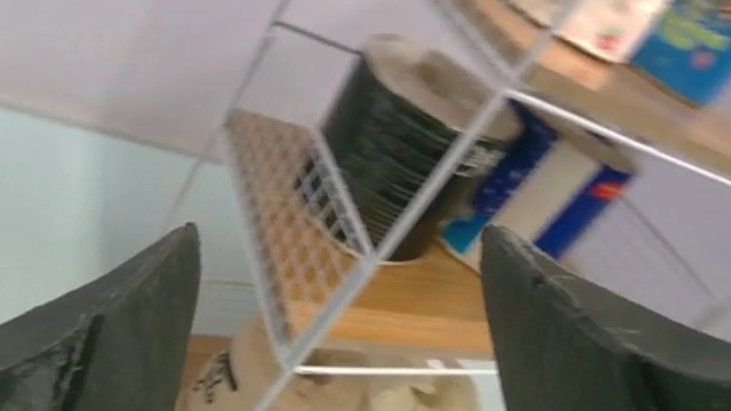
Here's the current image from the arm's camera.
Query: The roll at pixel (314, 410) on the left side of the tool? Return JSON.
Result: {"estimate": true}
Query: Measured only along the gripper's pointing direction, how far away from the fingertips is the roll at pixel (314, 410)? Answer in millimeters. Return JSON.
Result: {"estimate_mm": 60}
